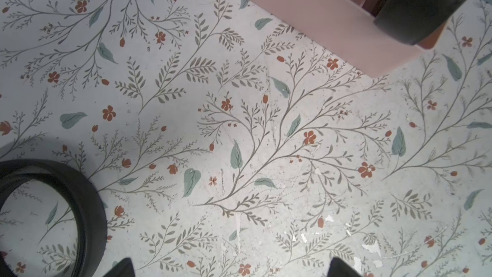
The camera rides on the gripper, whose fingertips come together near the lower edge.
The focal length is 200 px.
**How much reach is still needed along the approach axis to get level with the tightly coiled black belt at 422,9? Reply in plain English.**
Only counting the approach direction, the tightly coiled black belt at 422,9 is forward of the fingertip plane by 0.097 m.

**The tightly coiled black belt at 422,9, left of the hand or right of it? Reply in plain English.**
Compared with the jaws, the tightly coiled black belt at 422,9 is off to the right.

